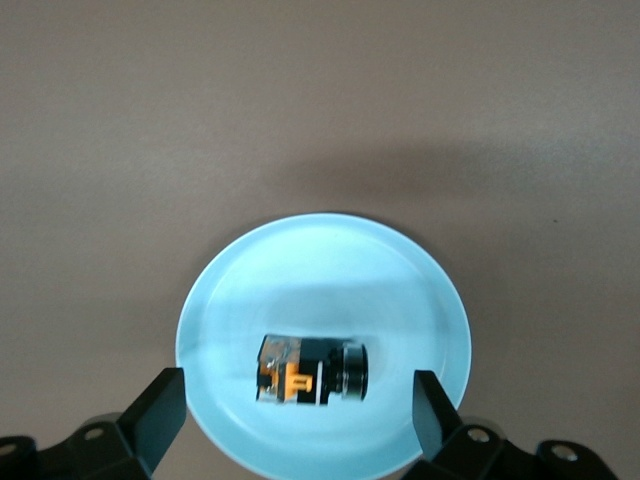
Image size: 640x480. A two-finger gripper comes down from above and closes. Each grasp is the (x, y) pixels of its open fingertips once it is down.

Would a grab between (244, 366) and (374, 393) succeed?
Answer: Yes

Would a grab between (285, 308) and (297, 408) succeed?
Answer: Yes

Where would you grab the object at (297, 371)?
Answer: [[245, 346], [377, 378]]

